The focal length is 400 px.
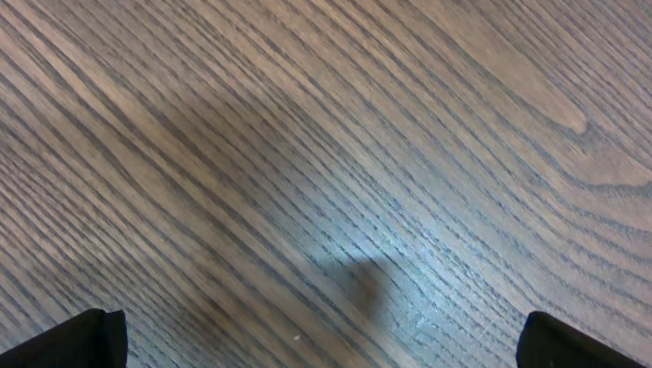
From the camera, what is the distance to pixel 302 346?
14.4 cm

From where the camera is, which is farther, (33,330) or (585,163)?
(585,163)

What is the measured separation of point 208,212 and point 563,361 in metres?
0.115

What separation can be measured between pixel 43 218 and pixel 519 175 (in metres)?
0.183

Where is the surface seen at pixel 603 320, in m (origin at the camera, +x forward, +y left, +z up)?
(0.164, -0.113, -0.056)

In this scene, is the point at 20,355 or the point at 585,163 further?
the point at 585,163

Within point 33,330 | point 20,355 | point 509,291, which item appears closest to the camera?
point 20,355

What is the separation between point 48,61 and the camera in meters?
0.143

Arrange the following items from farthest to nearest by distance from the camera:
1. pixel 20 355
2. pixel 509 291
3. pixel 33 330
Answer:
pixel 509 291 > pixel 33 330 > pixel 20 355

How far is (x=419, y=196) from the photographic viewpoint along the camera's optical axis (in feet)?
0.520

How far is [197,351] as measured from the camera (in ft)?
0.452

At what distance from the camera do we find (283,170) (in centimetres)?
15.1

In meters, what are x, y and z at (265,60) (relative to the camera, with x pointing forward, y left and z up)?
(0.156, 0.024, 0.048)

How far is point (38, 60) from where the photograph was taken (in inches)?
5.61

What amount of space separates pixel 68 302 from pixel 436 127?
152 millimetres

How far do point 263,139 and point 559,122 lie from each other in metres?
0.126

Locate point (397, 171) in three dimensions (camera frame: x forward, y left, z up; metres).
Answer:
(0.158, -0.028, 0.005)

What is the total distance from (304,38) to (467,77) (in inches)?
2.73

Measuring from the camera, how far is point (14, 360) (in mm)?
64

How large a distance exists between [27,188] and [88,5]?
0.239 ft

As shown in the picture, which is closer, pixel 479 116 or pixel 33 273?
pixel 33 273

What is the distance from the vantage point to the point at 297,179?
0.152 meters

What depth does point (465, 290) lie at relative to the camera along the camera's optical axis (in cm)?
15.6
